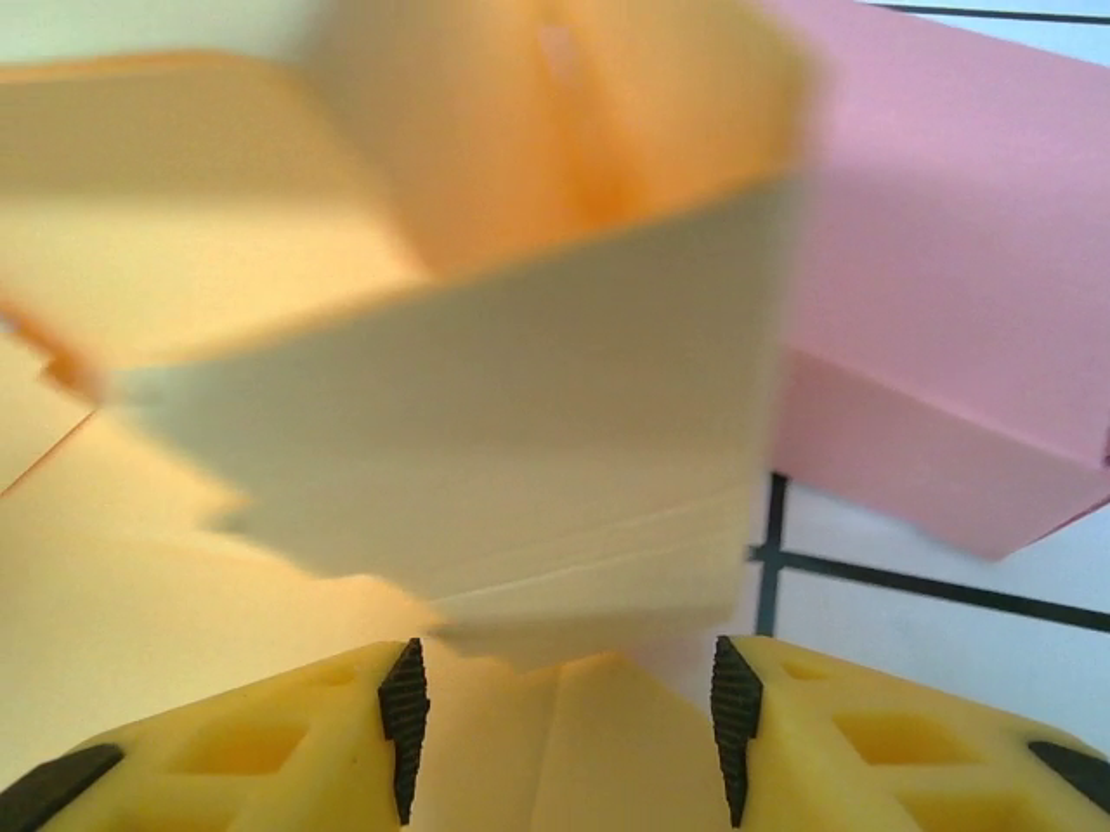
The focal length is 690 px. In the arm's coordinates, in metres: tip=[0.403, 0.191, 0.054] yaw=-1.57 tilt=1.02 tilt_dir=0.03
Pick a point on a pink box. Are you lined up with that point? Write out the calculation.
Pink box: pixel (954, 293)
Spot straight below the gripper: (583, 721)
Error right in the picture ~ 0.070 m
Error up in the picture ~ 0.062 m
Picture right, in the arm's axes = (cos(yaw), sin(yaw)) = (cos(-1.57), sin(-1.57)) = (0.001, -1.000)
Picture up, in the arm's axes = (-sin(yaw), cos(yaw)) = (1.000, 0.001)
Move = error right * picture right + error up * picture up = 0.070 * (0.001, -1.000) + 0.062 * (1.000, 0.001) = (0.062, -0.070) m
Goal = tip + move = (0.403, 0.191) + (0.062, -0.070) = (0.465, 0.121) m
Distance to move = sqrt(0.062**2 + (-0.070)**2) = 0.094 m
Lined up (within 0.02 m)? 0.094 >= 0.02, so no
